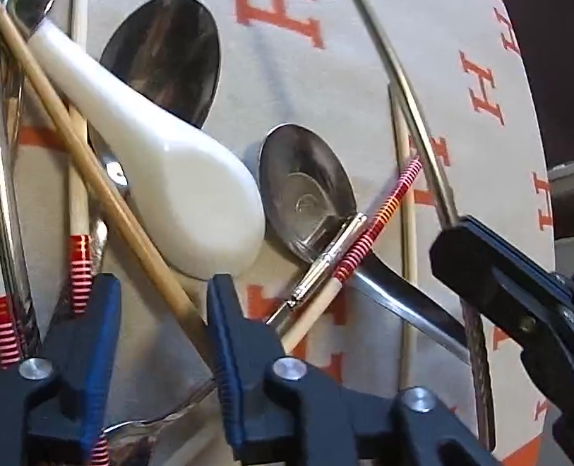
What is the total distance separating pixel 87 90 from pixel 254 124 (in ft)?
0.225

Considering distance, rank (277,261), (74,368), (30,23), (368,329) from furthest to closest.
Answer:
(368,329) > (277,261) > (30,23) > (74,368)

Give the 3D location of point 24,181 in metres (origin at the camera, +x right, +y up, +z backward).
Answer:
(-0.079, 0.014, -0.114)

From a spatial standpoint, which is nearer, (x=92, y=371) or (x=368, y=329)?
(x=92, y=371)

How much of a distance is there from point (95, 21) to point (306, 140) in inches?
3.55

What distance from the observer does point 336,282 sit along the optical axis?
165 mm

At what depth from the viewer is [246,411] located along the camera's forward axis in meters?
0.068

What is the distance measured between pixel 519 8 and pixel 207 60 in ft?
2.375

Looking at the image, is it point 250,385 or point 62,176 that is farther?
point 62,176

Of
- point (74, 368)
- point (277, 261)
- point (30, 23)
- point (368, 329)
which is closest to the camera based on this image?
point (74, 368)

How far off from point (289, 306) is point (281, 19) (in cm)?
12.4

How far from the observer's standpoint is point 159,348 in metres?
0.135

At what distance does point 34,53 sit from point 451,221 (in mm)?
142

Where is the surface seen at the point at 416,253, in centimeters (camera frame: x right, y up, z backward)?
(6.5, -1.1, -21.1)

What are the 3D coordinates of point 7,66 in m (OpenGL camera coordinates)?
(-0.085, 0.051, -0.107)

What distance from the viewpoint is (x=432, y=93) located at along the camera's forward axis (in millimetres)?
238

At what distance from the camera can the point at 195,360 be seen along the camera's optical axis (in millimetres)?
142

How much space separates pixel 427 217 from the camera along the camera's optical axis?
0.218 meters

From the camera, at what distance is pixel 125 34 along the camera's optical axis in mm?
121

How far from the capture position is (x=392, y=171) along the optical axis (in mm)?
207

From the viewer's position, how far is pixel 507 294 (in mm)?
117

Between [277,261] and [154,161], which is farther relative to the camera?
[277,261]

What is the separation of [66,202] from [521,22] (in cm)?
76.7
